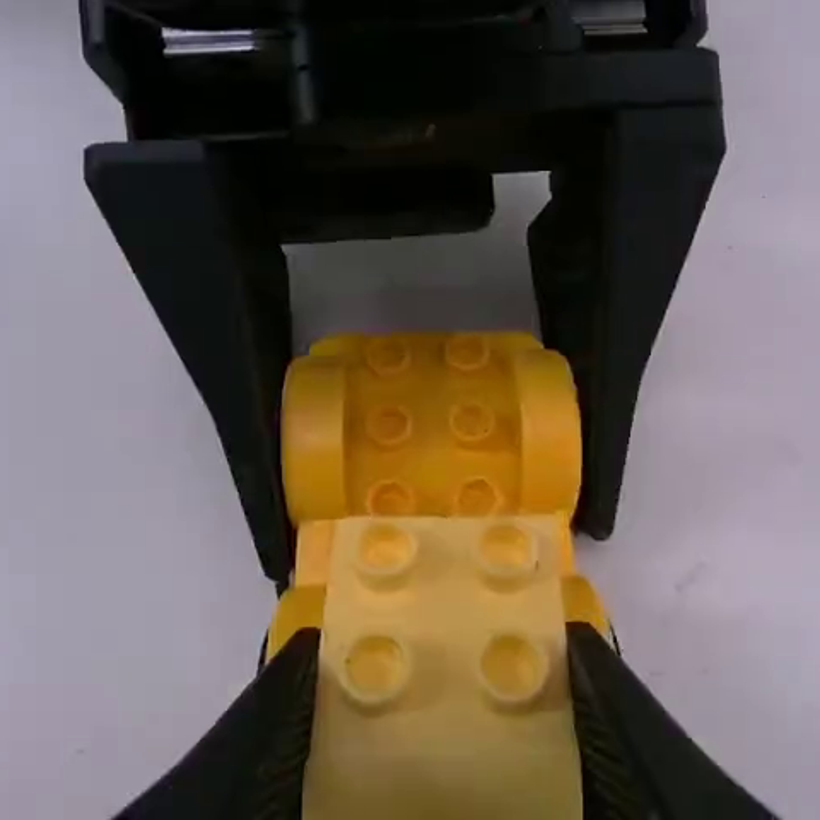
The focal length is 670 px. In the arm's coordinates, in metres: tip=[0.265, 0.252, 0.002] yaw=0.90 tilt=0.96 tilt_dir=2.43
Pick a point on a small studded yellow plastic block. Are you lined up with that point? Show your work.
Small studded yellow plastic block: pixel (405, 422)
Going straight down, the gripper lands at: (452, 663)
Error right in the image ≈ -0.008 m
Error up in the image ≈ 0.047 m
Image right, in the arm's axes = (cos(yaw), sin(yaw)) = (cos(0.90), sin(0.90)) = (0.622, 0.783)
Image up, in the arm's axes = (-sin(yaw), cos(yaw)) = (-0.783, 0.622)
Move = error right × image right + error up × image up = -0.008 × (0.622, 0.783) + 0.047 × (-0.783, 0.622) = (-0.042, 0.023) m
Goal = tip + move = (0.265, 0.252) + (-0.042, 0.023) = (0.223, 0.275) m
Length of the move = √((-0.042)² + 0.023²) = 0.048 m
Lined up (within 0.02 m)? 0.048 ≥ 0.02, so no
